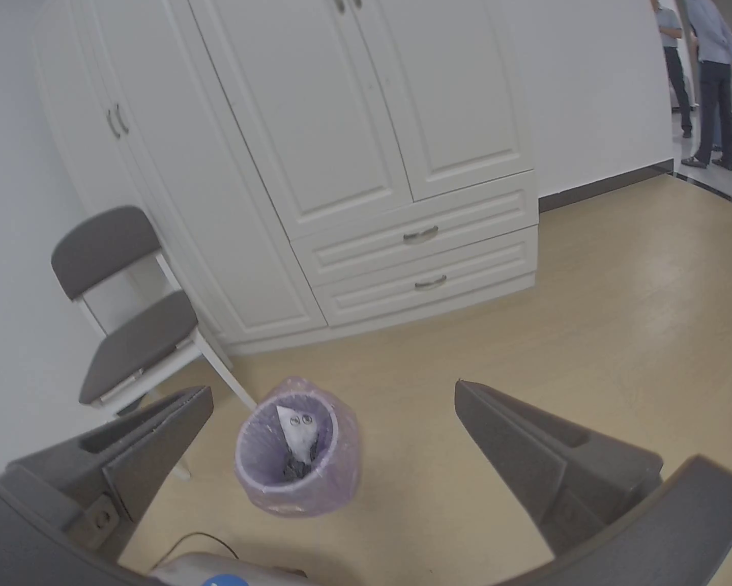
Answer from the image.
<question>What's the distance to point (380,117) from the camera position?
(A) 2.756 m
(B) 0.597 m
(C) 1.283 m
(D) 5.920 m</question>
<answer>B</answer>
<question>What's the depth to point (412,177)?
(A) 1.284 m
(B) 0.694 m</question>
<answer>B</answer>
<question>What's the z-distance of point (121,282) from the camera?
(A) 1.536 m
(B) 0.993 m
(C) 0.642 m</question>
<answer>B</answer>
<question>whats closer to the camera point (206,217) or point (317,95)
(A) point (206,217)
(B) point (317,95)</question>
<answer>B</answer>
